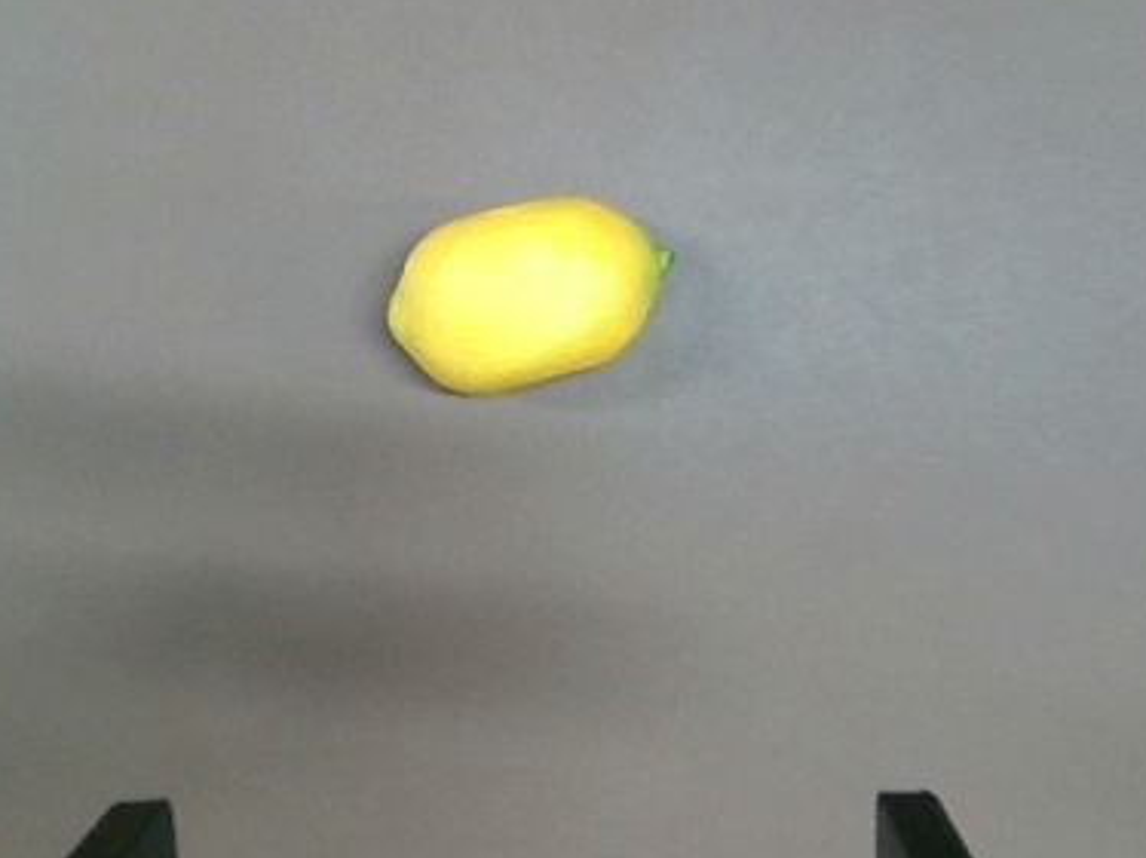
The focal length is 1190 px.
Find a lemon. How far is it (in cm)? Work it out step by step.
Pixel: (522, 295)
Edges: (389, 328), (668, 255)
Apparent size = sqrt((668 - 389)^2 + (328 - 255)^2) = 288 px
Actual size: about 9.1 cm
Depth = focal length * actual size / apparent size = 1190 * 9.1 / 288 = 37.6 cm
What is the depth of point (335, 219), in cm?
40.4
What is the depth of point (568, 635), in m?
0.412
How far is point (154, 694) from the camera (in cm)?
40.8
